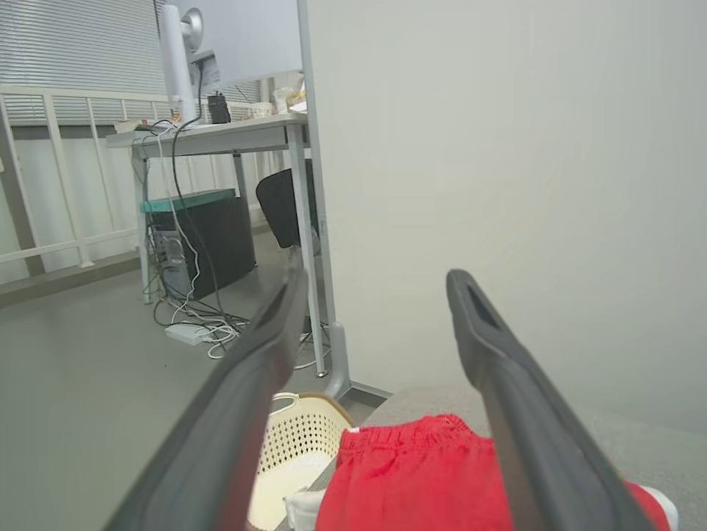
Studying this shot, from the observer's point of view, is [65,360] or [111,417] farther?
[65,360]

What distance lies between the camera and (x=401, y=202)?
736 mm

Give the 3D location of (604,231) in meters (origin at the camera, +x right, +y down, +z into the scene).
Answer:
(0.404, -0.054, 0.543)

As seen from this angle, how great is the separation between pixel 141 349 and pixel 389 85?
1.356m

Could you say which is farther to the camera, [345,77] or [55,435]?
[55,435]

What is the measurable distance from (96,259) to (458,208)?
2445 millimetres

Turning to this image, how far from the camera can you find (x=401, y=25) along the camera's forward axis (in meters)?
0.632

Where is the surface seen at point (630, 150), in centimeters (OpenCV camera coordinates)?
(41.4, -17.1, 49.3)

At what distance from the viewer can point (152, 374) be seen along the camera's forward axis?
1.284 metres

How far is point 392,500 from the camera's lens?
8.25 inches

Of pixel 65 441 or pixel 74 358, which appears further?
pixel 74 358

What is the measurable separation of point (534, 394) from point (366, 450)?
224 millimetres

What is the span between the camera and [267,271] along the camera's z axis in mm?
2115

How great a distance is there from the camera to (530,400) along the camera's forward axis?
0.062 m

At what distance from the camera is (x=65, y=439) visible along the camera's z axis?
1.029 m

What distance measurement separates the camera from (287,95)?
3.271 ft

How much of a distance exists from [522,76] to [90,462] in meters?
1.281
